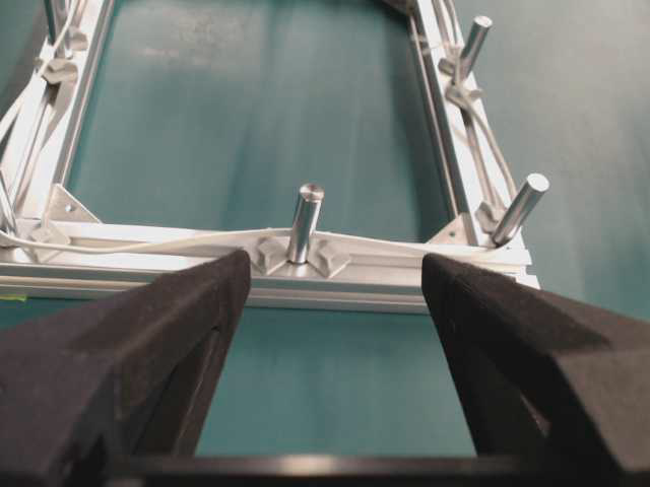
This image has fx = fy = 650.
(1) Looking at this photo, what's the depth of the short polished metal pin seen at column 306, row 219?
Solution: about 320 millimeters
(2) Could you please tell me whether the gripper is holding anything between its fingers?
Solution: No, it isn't.
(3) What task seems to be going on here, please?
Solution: The gripper may be working with a cable routed along a metal frame, though the exact task isn't clear.
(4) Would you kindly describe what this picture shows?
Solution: Two dark gripper fingers are open in front of a silvery metal frame with upright metal pins and pale cables, set on a blue-green surface.
